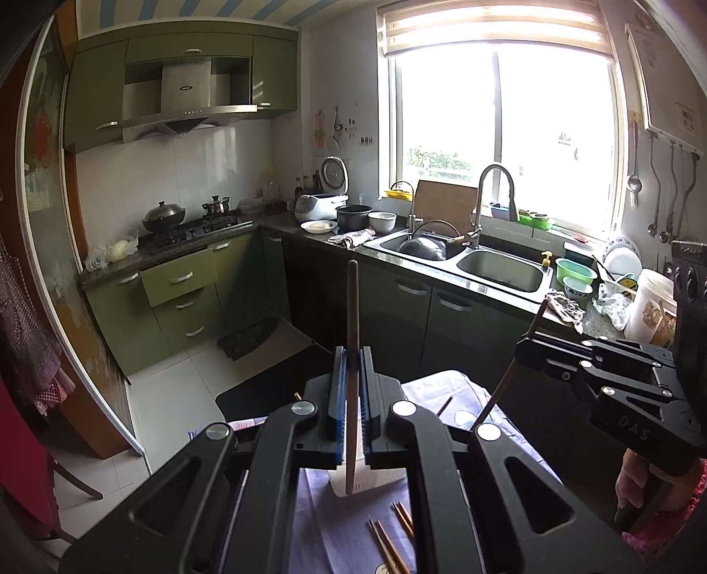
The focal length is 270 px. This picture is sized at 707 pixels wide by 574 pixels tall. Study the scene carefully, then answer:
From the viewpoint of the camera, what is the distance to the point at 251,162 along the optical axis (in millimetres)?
2074

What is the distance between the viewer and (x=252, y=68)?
4.510 ft

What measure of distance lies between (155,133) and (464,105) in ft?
6.763

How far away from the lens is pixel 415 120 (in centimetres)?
143.1

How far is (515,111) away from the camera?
98.7 centimetres

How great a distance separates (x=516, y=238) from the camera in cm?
115.0

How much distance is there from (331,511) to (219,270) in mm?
1616

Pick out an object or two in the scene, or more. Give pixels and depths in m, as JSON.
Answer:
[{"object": "sink", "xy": [501, 272], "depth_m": 1.120}, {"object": "white caddy", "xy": [376, 479], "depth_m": 0.348}]

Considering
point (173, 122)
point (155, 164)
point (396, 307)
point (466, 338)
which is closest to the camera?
point (466, 338)

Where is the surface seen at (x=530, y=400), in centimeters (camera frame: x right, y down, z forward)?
(65.8, 40.6, 77.6)

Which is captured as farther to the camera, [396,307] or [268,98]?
[268,98]

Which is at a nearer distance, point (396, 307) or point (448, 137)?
point (396, 307)

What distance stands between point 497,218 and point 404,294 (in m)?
0.656

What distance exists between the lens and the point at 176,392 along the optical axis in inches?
54.30

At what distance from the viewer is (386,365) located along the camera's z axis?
1.319 meters

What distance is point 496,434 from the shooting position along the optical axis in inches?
2.49

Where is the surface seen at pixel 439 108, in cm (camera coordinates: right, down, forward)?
(52.1, -106.9, 128.6)

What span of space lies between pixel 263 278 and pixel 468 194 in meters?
1.466
